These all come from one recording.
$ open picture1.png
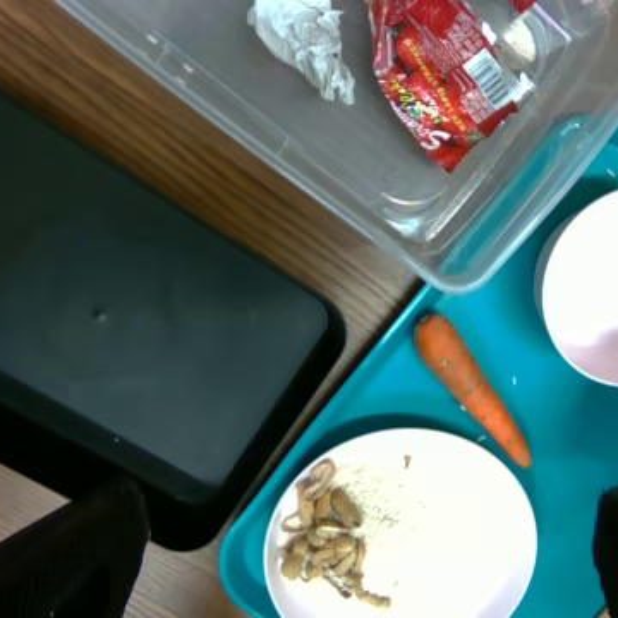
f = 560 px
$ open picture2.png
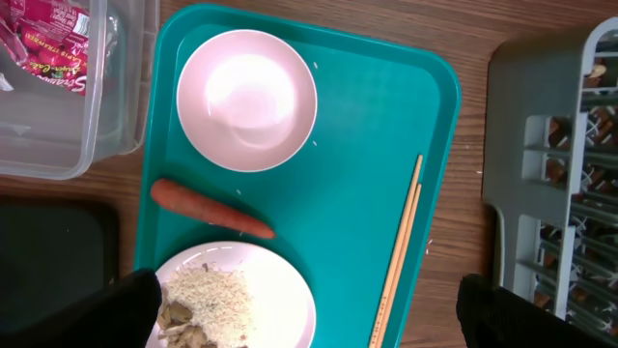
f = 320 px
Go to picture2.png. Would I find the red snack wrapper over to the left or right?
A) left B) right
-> A
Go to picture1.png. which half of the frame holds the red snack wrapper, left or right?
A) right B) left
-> A
